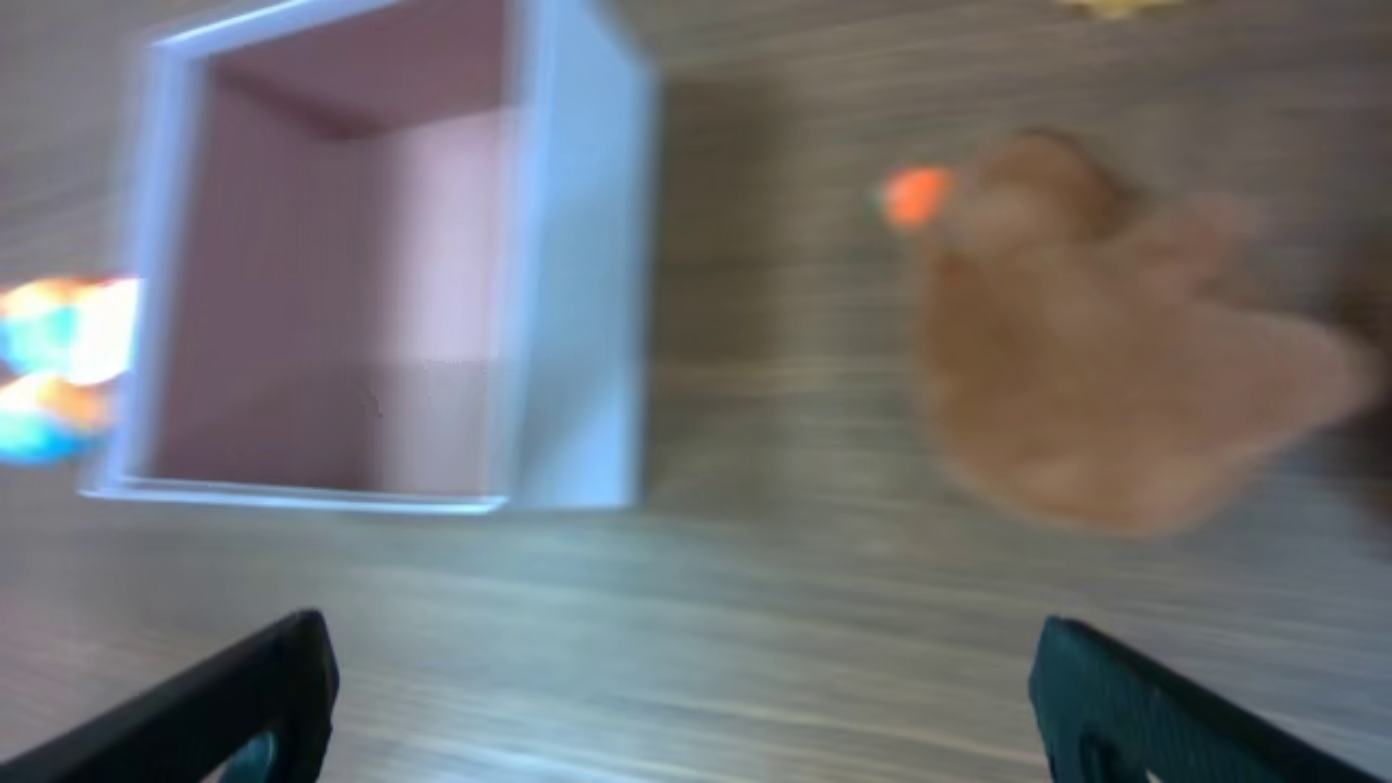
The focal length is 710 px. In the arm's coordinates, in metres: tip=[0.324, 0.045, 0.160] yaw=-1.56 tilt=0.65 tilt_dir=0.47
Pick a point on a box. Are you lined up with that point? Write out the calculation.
Box: at (394, 188)
Spot straight below the gripper: (841, 549)
Offset right in the picture ≈ -0.220 m
Offset up in the picture ≈ 0.172 m
Picture right, in the arm's axes = (cos(yaw), sin(yaw)) = (cos(-1.56), sin(-1.56)) = (0.011, -1.000)
Picture up, in the arm's axes = (-sin(yaw), cos(yaw)) = (1.000, 0.011)
Move = offset right · picture right + offset up · picture up = -0.220 · (0.011, -1.000) + 0.172 · (1.000, 0.011) = (0.170, 0.222) m
Target = tip + move = (0.324, 0.045) + (0.170, 0.222) = (0.494, 0.267) m
Distance to move = √(0.170² + 0.222²) = 0.280 m
Lined up (within 0.02 m)? 0.280 ≥ 0.02, so no
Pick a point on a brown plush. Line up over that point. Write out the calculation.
Brown plush: at (1123, 383)
Spot straight below the gripper: (841, 549)
Offset right in the picture ≈ 0.075 m
Offset up in the picture ≈ 0.045 m
Picture right, in the arm's axes = (cos(yaw), sin(yaw)) = (cos(-1.56), sin(-1.56)) = (0.011, -1.000)
Picture up, in the arm's axes = (-sin(yaw), cos(yaw)) = (1.000, 0.011)
Move = offset right · picture right + offset up · picture up = 0.075 · (0.011, -1.000) + 0.045 · (1.000, 0.011) = (0.046, -0.075) m
Target = tip + move = (0.324, 0.045) + (0.046, -0.075) = (0.370, -0.030) m
Distance to move = √(0.046² + (-0.075)²) = 0.088 m
Lined up already (within 0.02 m)? 0.088 ≥ 0.02, so no
